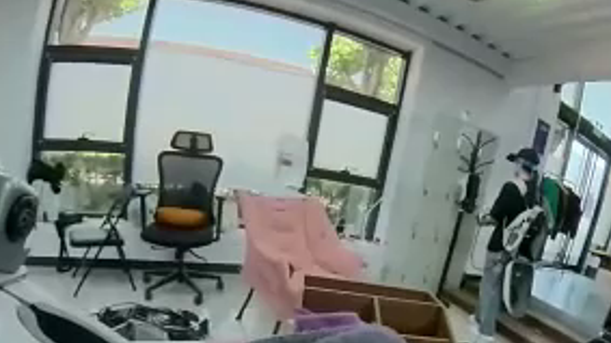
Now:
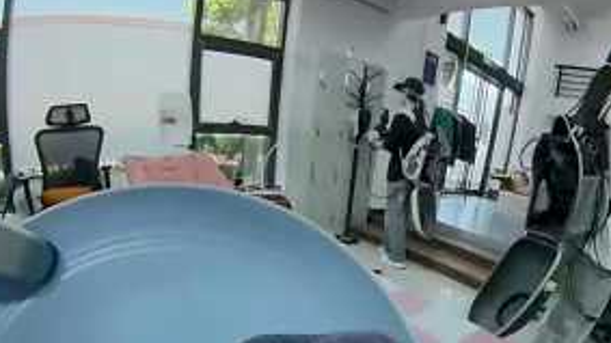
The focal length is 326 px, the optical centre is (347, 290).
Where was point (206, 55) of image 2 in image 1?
[326, 104]
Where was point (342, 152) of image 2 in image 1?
[446, 214]
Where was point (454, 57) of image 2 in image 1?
[565, 126]
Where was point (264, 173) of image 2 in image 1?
[366, 224]
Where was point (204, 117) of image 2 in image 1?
[317, 163]
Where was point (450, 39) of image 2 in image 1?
[562, 109]
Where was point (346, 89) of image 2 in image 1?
[458, 152]
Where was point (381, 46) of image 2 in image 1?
[494, 111]
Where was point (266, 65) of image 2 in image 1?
[382, 120]
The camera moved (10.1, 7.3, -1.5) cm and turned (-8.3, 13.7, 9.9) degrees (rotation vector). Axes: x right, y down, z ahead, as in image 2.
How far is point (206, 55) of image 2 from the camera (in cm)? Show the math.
In image 1: (326, 104)
Lens distortion: too large to triangulate
Depth ≈ 257.7 cm
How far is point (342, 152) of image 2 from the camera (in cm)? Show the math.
In image 1: (446, 214)
Lens distortion: too large to triangulate
Depth ≈ 306.1 cm
